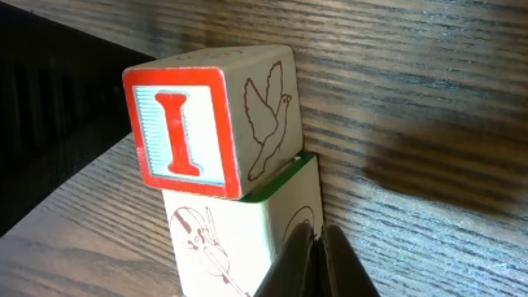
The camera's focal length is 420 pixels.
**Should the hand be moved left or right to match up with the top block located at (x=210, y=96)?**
That's left.

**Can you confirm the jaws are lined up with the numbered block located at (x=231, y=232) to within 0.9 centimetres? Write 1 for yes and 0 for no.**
0

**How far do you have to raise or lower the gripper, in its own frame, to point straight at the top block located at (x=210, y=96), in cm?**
The top block located at (x=210, y=96) is 3.4 centimetres up.

